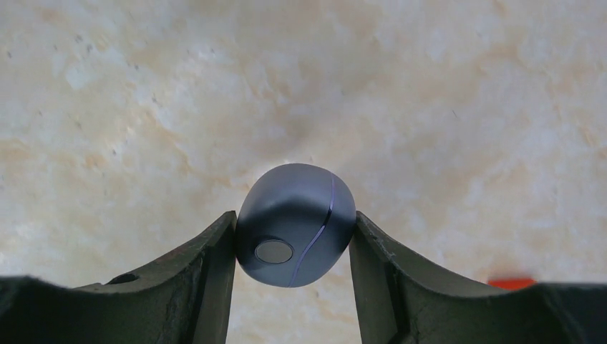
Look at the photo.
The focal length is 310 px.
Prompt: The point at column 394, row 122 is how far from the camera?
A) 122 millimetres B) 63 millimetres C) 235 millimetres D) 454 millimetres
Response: C

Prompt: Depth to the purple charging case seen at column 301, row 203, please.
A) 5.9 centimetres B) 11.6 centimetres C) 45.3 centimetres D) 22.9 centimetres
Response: B

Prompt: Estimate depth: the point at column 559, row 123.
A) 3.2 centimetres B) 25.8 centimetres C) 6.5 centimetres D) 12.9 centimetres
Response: B

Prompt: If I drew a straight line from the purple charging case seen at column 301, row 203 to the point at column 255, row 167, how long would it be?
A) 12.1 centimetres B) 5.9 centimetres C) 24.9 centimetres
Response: A

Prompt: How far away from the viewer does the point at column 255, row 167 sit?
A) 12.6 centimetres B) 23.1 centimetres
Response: B

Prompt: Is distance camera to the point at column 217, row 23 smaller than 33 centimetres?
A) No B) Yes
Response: B

